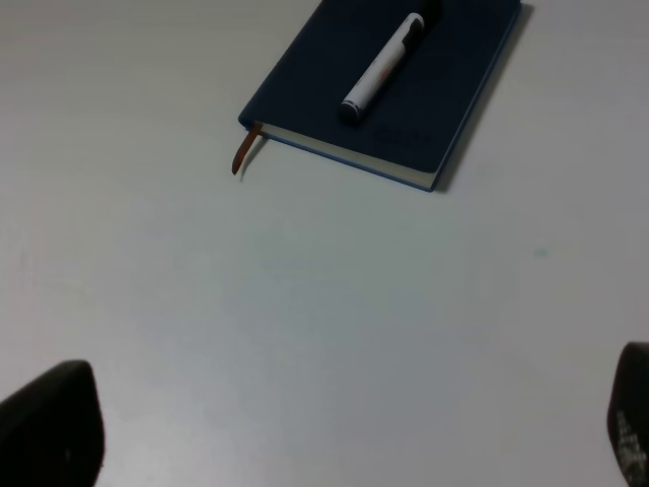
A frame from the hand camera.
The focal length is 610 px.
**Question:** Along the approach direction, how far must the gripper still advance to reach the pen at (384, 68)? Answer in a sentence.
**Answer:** Ignoring sideways offset, the pen at (384, 68) is ahead of the fingertips along the gripper's pointing direction by 350 mm.

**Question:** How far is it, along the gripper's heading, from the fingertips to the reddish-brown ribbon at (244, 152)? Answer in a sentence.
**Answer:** Moving straight along its axis, the tool tip reaches the level of the reddish-brown ribbon at (244, 152) after 323 mm.

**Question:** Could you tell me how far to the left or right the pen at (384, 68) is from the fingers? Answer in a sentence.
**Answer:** Taken left-right from the claw, the pen at (384, 68) is located 37 mm right.

